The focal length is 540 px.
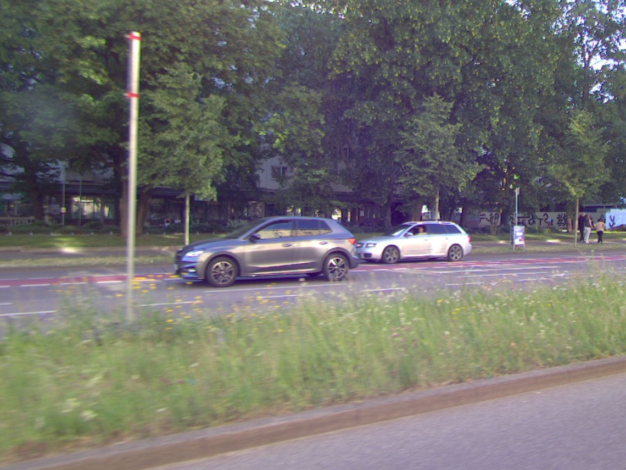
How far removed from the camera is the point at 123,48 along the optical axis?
214 inches

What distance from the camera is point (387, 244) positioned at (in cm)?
1842

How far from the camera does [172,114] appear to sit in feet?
63.7

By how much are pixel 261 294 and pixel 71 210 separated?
55011 mm

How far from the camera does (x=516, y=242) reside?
26.3m

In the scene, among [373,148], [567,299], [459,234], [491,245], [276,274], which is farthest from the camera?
[373,148]

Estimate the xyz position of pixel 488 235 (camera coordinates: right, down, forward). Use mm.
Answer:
(10390, 30, 30863)

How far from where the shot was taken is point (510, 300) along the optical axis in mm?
6581

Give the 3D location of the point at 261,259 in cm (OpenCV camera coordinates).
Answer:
(-105, 49, 1201)

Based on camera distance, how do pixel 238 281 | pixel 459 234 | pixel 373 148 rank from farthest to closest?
1. pixel 373 148
2. pixel 459 234
3. pixel 238 281

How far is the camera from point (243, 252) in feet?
39.0

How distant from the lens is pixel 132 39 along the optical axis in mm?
5420

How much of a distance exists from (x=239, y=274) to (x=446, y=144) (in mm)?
14054

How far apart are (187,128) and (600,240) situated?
22770 mm

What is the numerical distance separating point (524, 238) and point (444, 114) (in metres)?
8.50

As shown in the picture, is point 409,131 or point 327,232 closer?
point 327,232

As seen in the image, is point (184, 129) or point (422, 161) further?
point (422, 161)

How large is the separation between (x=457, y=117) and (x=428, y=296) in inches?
836

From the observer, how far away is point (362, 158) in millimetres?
30375

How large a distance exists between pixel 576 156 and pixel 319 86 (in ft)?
48.5

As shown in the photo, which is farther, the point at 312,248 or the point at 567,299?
the point at 312,248

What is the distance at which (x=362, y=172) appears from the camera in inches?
1256

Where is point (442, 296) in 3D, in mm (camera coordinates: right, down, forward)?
(1635, 743, 6703)
